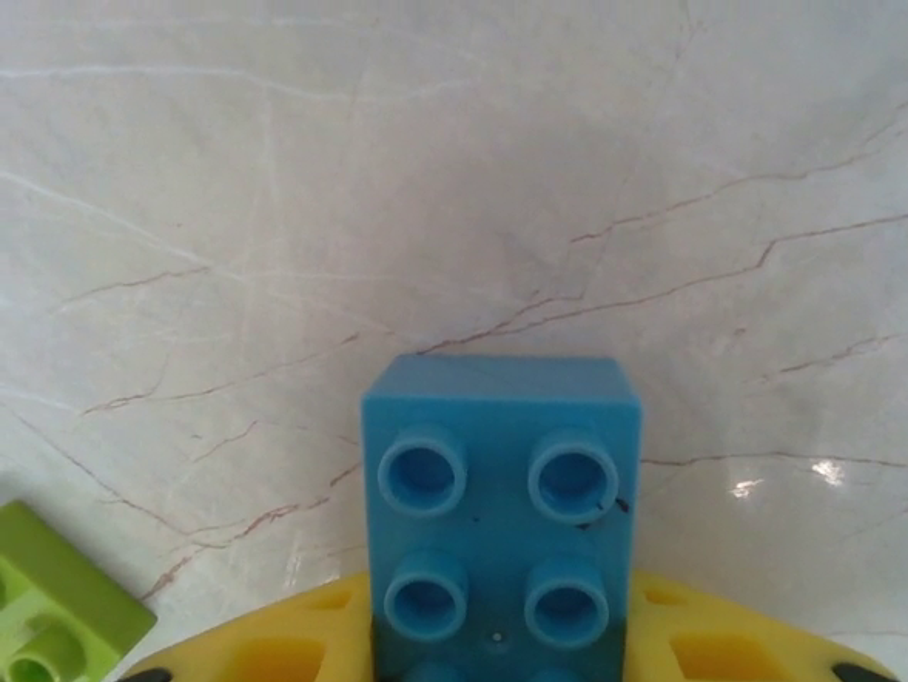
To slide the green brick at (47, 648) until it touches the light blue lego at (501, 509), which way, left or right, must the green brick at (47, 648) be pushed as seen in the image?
Right
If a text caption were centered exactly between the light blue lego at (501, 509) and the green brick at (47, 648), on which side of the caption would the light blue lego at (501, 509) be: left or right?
Right
